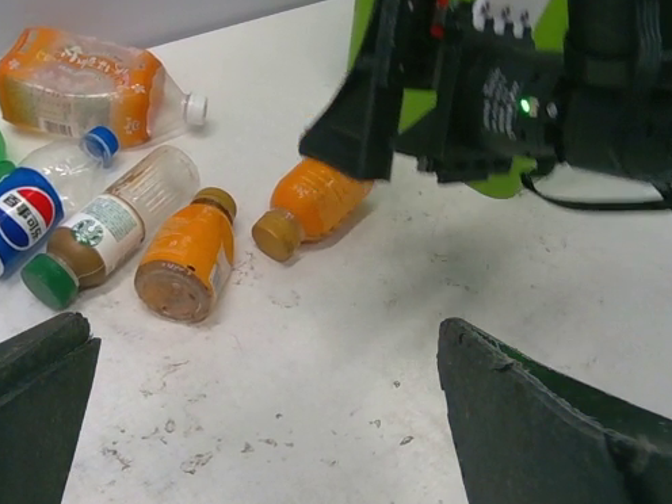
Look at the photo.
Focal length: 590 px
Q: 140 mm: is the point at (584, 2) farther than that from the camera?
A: yes
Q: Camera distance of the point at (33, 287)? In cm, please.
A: 42.1 cm
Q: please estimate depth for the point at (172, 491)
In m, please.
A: 0.368 m
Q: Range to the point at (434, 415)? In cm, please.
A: 43.6 cm
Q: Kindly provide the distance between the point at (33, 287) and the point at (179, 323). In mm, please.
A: 113 mm
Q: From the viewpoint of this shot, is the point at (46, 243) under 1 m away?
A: yes
